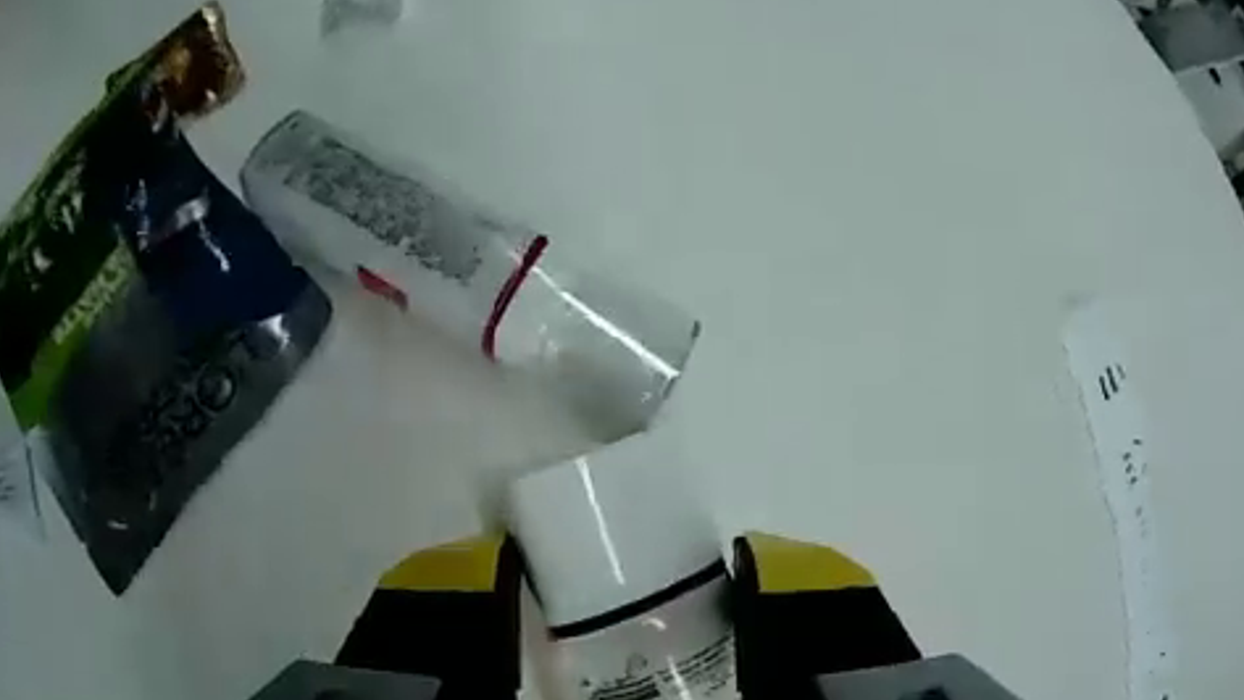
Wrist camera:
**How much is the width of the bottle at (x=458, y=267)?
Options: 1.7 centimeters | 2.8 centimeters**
2.8 centimeters

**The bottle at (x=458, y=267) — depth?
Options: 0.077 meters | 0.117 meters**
0.117 meters

